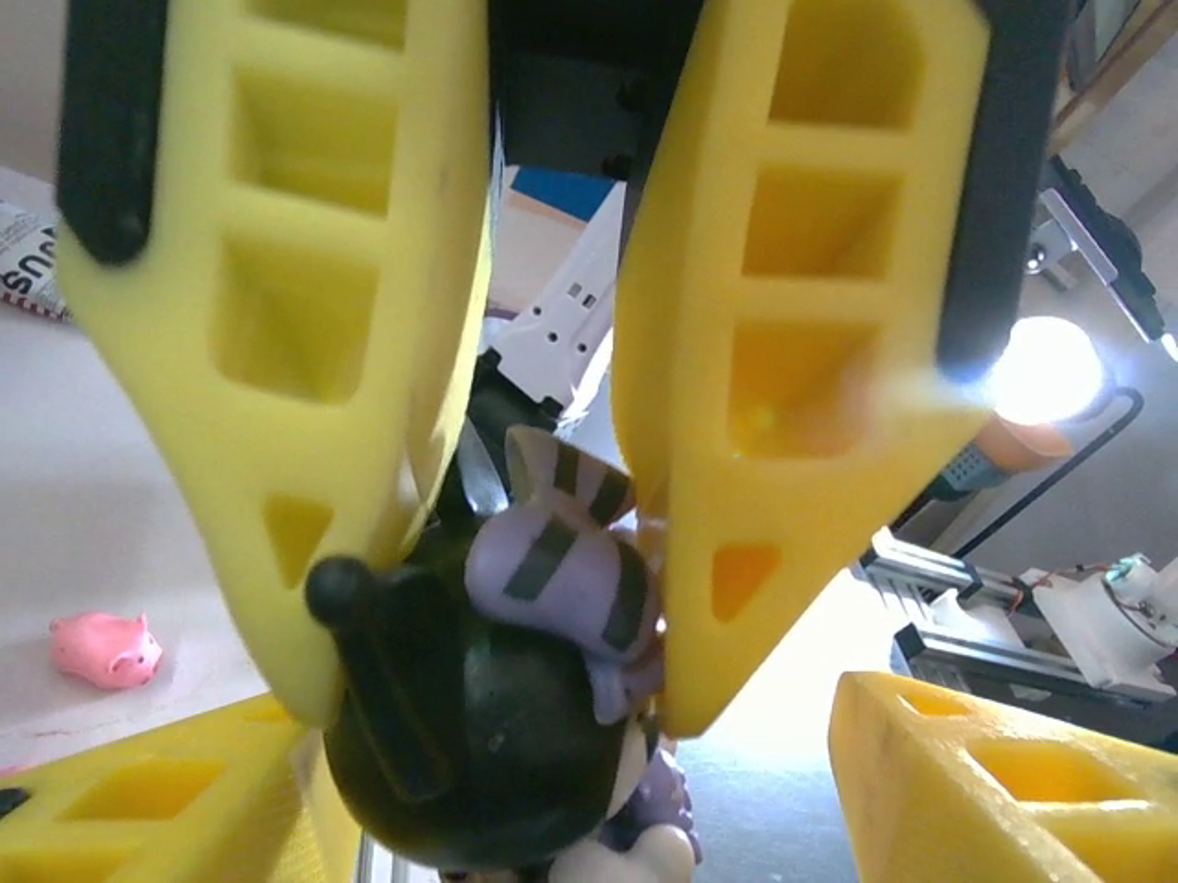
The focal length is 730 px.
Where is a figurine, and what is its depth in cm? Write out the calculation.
Pixel: (113, 652)
Endpoints: (105, 613), (105, 688)
Size in pixels = 688 - 613 = 75 px
True size ~ 3.6 cm
Distance from the camera = focal length * true size / size in pixels = 730 * 3.6 / 75 = 35.0 cm
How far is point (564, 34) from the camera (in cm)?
9.1
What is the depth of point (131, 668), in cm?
34.8
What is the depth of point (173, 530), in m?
0.42
